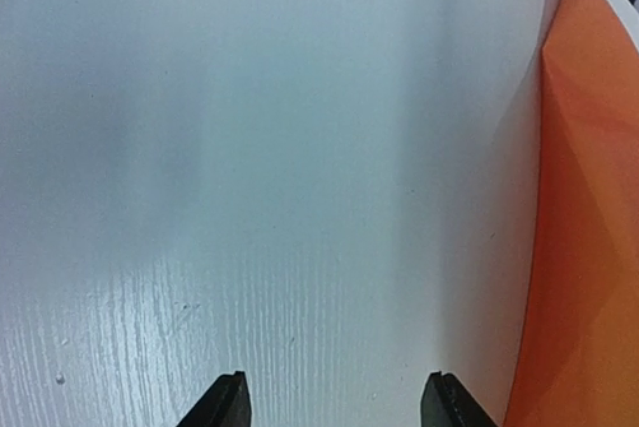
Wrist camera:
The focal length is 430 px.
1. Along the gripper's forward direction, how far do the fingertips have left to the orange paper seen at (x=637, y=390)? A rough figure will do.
Approximately 5 cm.
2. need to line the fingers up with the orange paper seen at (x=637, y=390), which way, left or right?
right
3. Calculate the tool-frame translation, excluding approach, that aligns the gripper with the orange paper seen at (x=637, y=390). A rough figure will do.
17 cm right, then 10 cm down.
